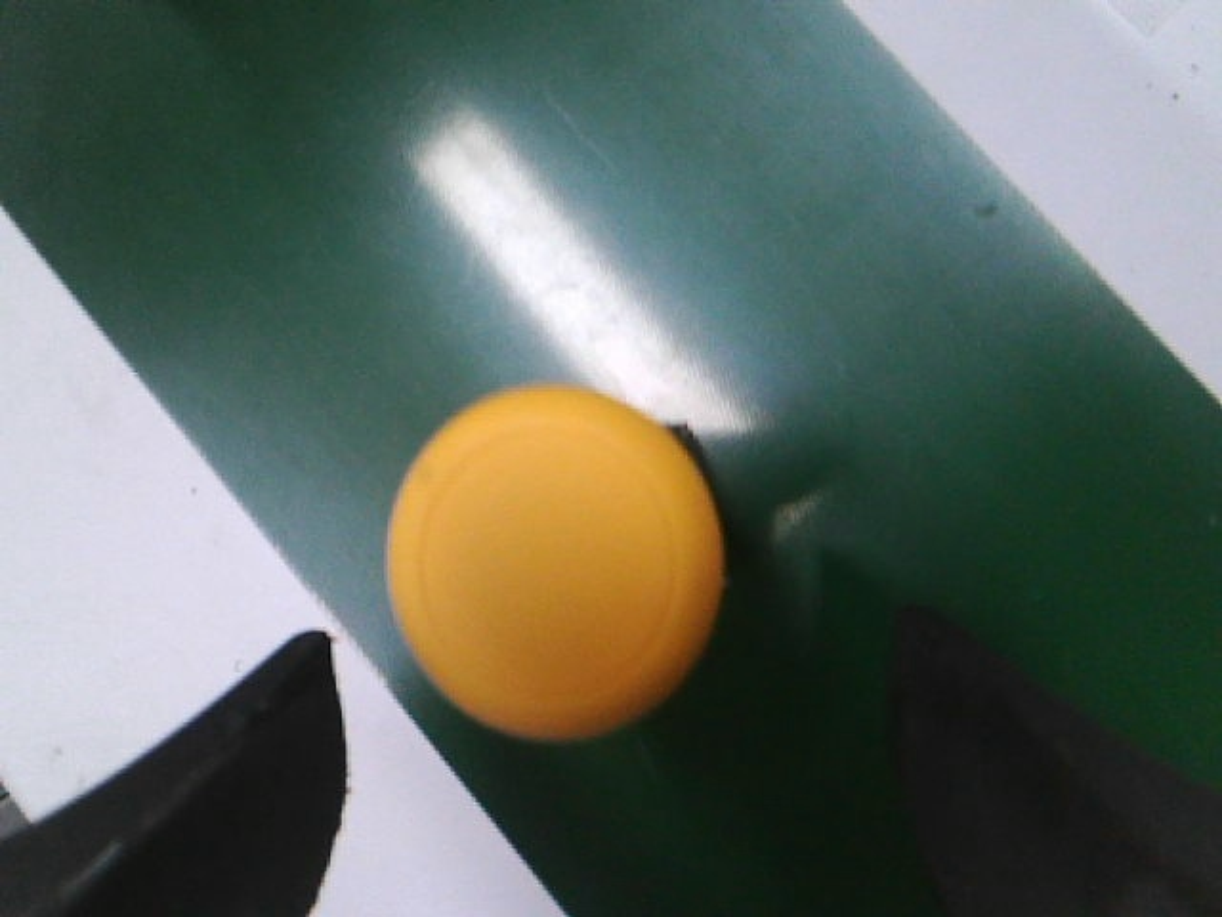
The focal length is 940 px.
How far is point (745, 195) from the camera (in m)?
0.180
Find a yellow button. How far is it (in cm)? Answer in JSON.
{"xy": [554, 545], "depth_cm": 11.7}
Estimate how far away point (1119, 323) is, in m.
0.171
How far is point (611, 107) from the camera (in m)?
0.184
